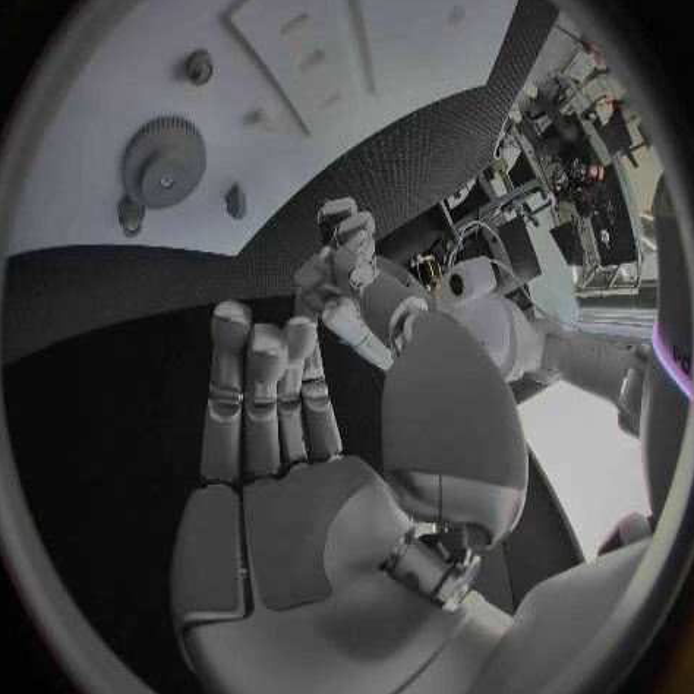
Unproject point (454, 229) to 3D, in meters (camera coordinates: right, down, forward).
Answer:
(0.600, -0.522, 0.930)

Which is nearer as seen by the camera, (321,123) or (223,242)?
(321,123)

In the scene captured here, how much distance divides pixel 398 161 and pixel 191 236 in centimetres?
28.9

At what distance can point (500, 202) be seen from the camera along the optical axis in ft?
2.542

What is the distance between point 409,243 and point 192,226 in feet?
4.005

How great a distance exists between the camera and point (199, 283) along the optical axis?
242 millimetres

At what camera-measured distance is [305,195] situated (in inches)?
8.75

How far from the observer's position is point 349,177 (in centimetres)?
23.4

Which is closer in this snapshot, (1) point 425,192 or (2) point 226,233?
(2) point 226,233

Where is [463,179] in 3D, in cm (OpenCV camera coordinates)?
(30.4, -34.7, 39.1)

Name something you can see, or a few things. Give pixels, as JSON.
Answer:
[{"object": "gear", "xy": [163, 163]}]

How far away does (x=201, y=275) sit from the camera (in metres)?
0.230

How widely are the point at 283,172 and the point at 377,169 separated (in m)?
0.148

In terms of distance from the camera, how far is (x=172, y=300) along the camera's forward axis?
0.223m

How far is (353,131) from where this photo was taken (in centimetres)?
15.6

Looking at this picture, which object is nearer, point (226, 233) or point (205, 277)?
point (226, 233)

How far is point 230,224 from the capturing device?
0.183m

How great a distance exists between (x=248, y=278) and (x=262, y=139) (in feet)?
0.832
